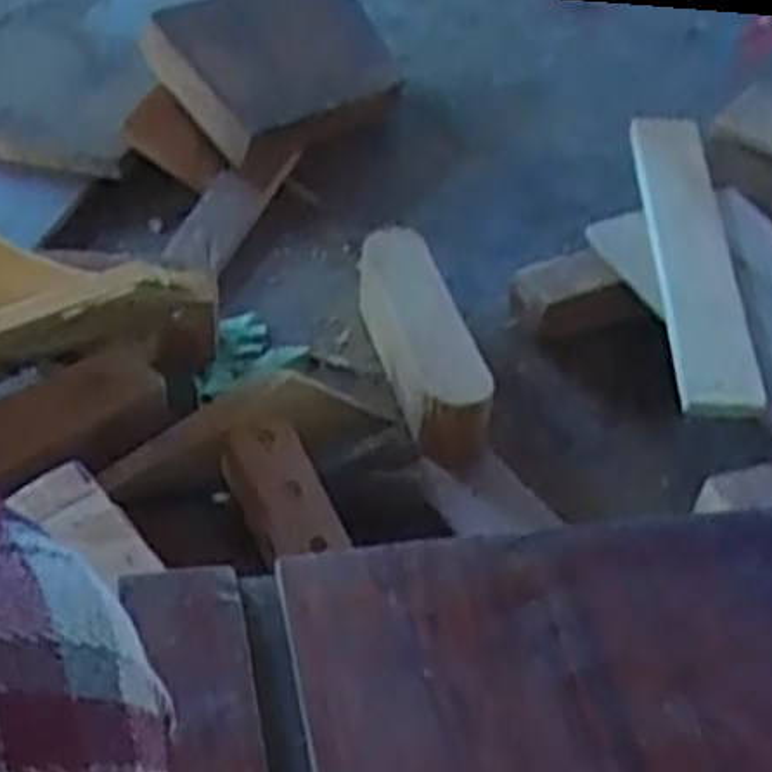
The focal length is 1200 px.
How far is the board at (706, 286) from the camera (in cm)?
89.4
